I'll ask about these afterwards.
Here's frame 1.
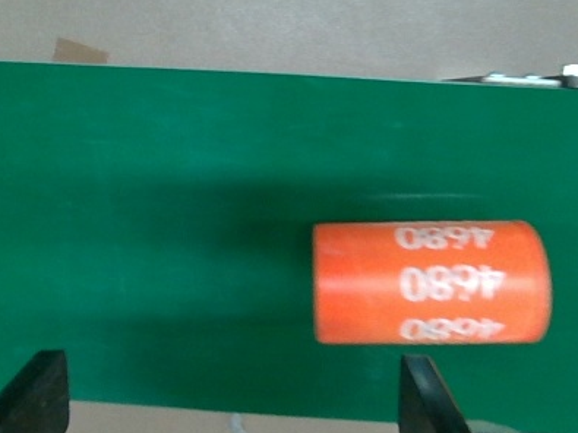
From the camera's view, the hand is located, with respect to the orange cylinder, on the left.
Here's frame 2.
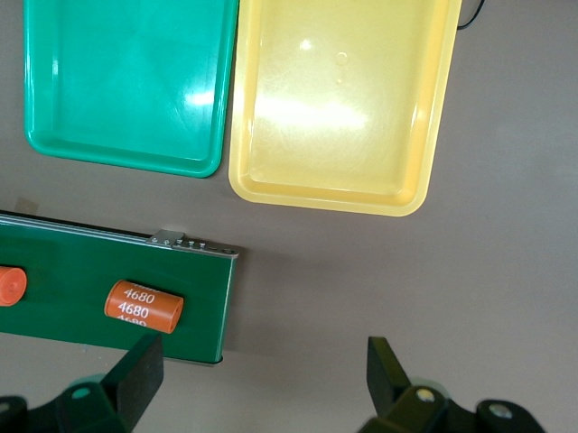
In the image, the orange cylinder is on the left.
